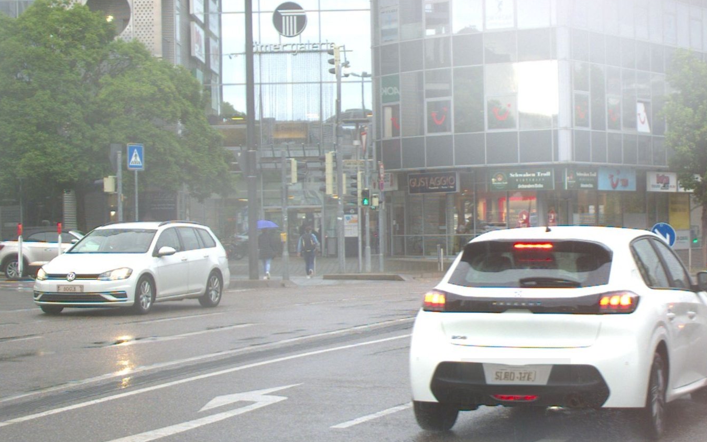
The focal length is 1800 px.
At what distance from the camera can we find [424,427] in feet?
39.7

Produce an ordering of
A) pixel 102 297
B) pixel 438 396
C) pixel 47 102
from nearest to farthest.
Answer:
pixel 438 396
pixel 102 297
pixel 47 102

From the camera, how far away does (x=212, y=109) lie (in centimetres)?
7226

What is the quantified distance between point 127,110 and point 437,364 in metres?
57.8

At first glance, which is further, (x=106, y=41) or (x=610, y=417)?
(x=106, y=41)

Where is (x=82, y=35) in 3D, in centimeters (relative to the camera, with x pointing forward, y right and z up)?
(6984, -1054, 716)

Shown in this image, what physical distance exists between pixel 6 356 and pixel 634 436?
9754mm

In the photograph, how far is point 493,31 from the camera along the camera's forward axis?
3038 inches

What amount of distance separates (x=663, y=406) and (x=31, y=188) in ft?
214

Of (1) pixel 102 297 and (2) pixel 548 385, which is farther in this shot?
(1) pixel 102 297

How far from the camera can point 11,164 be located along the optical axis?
67025mm

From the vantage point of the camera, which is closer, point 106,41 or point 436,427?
point 436,427

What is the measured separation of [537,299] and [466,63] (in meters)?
66.8

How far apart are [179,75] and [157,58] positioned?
131 cm

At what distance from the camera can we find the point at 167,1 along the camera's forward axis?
7657 centimetres

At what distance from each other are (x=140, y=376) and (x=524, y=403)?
6.09 metres

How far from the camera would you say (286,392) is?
15.4 metres

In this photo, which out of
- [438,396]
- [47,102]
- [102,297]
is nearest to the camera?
[438,396]

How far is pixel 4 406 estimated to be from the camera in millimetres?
14499

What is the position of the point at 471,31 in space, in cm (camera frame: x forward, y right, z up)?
(7786, 510, 816)

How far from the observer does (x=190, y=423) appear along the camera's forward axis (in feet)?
43.7

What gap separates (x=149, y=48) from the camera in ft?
231

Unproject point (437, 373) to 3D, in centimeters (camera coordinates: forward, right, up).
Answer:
(1175, 55, -99)
